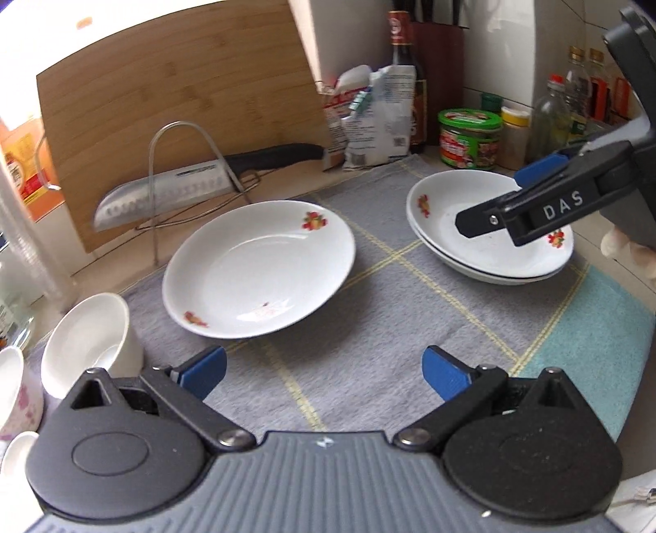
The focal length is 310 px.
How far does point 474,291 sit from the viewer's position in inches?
9.73

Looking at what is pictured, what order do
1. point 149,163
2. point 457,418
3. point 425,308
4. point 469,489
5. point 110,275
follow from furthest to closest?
1. point 110,275
2. point 149,163
3. point 425,308
4. point 457,418
5. point 469,489

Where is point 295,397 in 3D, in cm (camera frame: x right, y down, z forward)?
(-2.0, 8.5, 20.0)

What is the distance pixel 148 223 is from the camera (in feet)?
1.136

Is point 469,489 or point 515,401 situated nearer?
point 469,489

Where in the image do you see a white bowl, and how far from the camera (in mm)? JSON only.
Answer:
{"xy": [88, 340], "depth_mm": 225}

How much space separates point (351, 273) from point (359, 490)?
0.240 m

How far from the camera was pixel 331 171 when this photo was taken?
1.469 feet

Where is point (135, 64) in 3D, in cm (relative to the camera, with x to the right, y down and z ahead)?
(-22.3, -24.6, 24.3)

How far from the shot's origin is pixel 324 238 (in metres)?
0.299

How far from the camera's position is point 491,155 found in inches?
15.15

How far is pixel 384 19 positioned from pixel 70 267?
26.21 inches

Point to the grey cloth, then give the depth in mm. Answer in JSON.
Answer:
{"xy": [369, 328], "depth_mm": 236}

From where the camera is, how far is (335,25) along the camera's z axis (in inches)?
14.75

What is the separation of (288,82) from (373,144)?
0.152m

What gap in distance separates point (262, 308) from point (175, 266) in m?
0.101

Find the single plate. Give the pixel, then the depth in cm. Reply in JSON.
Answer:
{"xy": [258, 267], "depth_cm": 29.7}

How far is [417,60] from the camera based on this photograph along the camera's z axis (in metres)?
0.380

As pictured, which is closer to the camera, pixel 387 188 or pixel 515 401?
pixel 515 401

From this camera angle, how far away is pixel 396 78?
36.7cm
